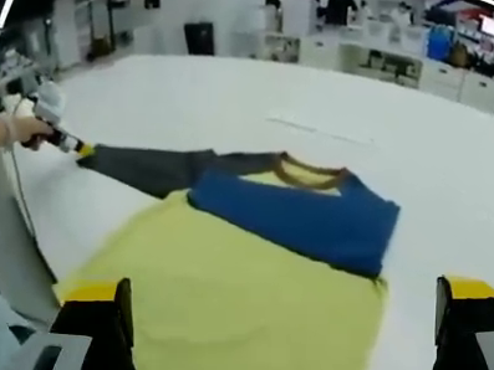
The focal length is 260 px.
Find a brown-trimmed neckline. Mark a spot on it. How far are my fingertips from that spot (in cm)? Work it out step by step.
Where the fingertips would meet: pixel (304, 272), depth ≈ 12.8 cm
Brown-trimmed neckline: pixel (335, 174), depth ≈ 46.1 cm
Ahead = object depth - fingertip depth = 46.1 - 12.8 = 33.3 cm
Right of the fingertips ≈ 8.2 cm
Down from the fingertips ≈ -3.9 cm
Straight-line distance = sqrt(ahead^2 + right^2 + down^2) = sqrt(33.3^2 + 8.2^2 + (-3.9)^2) = 34.5 cm
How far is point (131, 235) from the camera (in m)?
0.33
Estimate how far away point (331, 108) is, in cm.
73.4
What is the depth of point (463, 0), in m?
5.32
